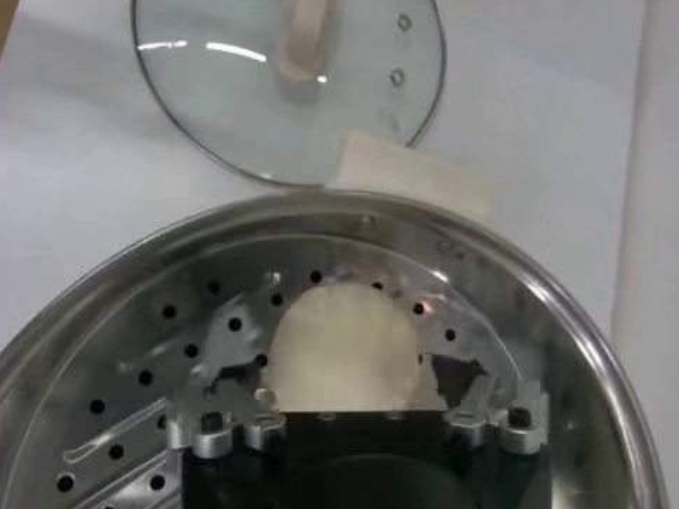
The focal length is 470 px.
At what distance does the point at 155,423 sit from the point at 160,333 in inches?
1.78

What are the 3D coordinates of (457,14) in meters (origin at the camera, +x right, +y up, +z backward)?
(0.114, 0.232, -0.456)

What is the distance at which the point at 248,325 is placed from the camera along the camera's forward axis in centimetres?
25.3

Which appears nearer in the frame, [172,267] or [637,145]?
[172,267]

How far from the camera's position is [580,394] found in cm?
24.3

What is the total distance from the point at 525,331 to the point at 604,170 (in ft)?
1.019

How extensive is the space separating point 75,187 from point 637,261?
0.522m

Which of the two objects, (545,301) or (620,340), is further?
(620,340)

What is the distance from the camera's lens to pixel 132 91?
1.261 ft

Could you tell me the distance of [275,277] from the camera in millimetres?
260

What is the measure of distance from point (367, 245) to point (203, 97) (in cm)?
22.8

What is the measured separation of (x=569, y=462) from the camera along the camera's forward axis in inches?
9.75

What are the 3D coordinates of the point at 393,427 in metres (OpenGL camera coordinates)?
(0.018, -0.057, -0.154)

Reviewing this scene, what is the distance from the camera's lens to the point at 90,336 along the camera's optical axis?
211 millimetres

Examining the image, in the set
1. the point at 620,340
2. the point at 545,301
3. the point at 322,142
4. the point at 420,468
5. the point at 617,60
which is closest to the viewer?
the point at 420,468

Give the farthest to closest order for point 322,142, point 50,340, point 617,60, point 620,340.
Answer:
1. point 617,60
2. point 620,340
3. point 322,142
4. point 50,340

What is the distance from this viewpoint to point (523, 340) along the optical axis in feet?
0.825

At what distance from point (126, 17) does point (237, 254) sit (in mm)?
273

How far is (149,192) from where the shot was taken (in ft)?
1.242

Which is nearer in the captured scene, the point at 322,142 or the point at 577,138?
the point at 322,142

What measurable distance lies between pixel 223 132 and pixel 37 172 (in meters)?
0.148

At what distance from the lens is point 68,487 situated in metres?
0.212

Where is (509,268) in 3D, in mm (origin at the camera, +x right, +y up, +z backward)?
(87, -7, -242)
